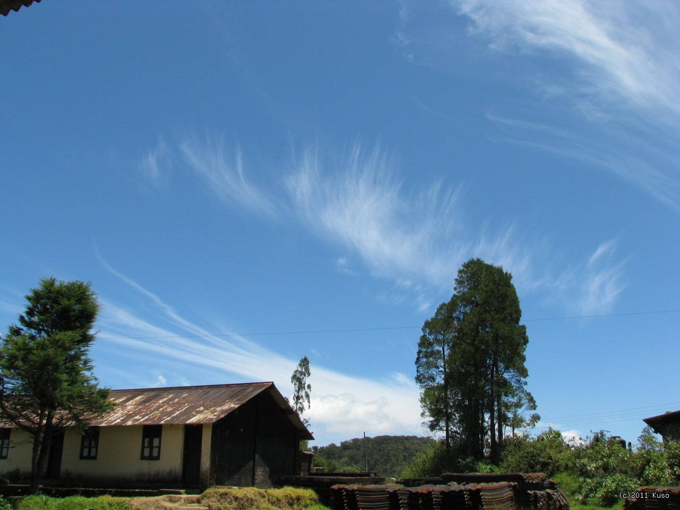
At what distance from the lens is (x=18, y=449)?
25.6 m

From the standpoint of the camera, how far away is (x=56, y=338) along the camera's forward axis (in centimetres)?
2072

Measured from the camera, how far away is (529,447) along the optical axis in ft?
104

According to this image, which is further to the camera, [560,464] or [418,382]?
[418,382]

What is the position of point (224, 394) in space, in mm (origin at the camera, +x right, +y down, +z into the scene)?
(-5420, 6542, 24781)

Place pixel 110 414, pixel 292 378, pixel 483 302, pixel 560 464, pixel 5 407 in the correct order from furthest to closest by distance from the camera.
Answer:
pixel 292 378
pixel 483 302
pixel 560 464
pixel 110 414
pixel 5 407

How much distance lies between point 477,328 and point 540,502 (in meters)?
17.6

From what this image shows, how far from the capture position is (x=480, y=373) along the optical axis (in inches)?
1344

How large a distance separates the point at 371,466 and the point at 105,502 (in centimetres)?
6724

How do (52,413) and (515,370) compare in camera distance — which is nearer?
(52,413)

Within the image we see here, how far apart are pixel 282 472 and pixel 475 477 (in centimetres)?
1009

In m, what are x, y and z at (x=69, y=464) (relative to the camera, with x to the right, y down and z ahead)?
(-12.30, 9.52, 24.05)

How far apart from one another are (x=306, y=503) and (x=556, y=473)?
54.0 ft

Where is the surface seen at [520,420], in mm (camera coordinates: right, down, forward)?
(11439, 10465, 33406)

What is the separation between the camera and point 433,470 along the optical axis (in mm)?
34969

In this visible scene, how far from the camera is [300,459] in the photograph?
29391mm

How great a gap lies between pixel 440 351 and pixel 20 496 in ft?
84.9

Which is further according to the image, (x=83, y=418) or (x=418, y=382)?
(x=418, y=382)

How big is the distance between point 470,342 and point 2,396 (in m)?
25.9

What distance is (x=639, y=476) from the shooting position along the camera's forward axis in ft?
73.2

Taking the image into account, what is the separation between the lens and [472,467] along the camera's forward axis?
3216cm

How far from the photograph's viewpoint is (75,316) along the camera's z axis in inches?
871

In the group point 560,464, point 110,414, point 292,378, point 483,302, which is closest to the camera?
point 110,414
